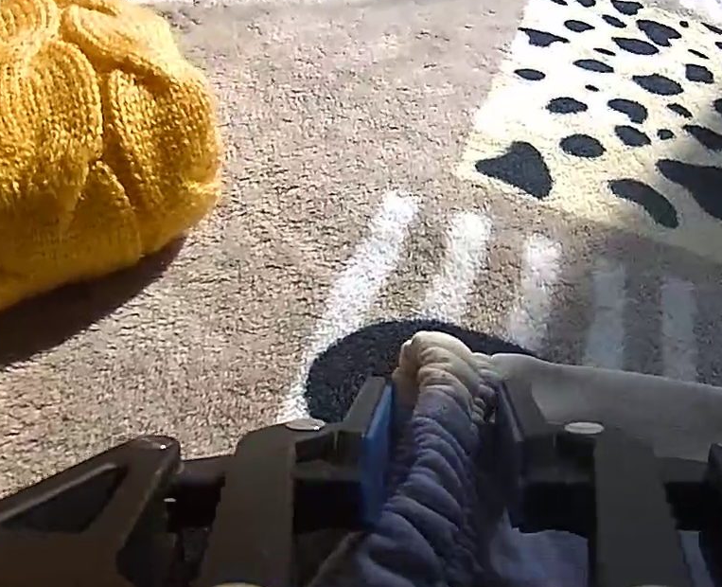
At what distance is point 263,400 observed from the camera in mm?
164

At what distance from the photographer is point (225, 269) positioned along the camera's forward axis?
0.640ft

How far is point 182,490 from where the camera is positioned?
91 millimetres

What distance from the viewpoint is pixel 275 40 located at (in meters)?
0.295

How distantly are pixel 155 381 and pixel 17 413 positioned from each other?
0.035m

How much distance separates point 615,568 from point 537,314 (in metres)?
0.134

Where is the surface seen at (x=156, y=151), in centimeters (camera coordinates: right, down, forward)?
(-5.2, -3.5, 17.1)

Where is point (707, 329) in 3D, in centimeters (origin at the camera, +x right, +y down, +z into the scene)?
(10.5, 1.3, 19.8)

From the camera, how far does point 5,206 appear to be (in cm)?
15.0

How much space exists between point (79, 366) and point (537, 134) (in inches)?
7.50

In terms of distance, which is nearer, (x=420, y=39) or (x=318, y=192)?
(x=318, y=192)

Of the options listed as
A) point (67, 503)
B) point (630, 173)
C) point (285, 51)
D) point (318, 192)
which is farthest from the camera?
point (285, 51)

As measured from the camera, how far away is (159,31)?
0.636 feet

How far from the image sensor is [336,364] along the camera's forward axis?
17.6 centimetres

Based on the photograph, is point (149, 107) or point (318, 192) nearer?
point (149, 107)

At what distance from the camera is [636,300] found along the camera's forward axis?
0.669 ft

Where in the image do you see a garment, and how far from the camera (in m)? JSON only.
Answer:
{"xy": [443, 457], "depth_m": 0.139}

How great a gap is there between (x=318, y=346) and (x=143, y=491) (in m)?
0.098

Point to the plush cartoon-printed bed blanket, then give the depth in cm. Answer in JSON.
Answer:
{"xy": [405, 79], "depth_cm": 28.3}
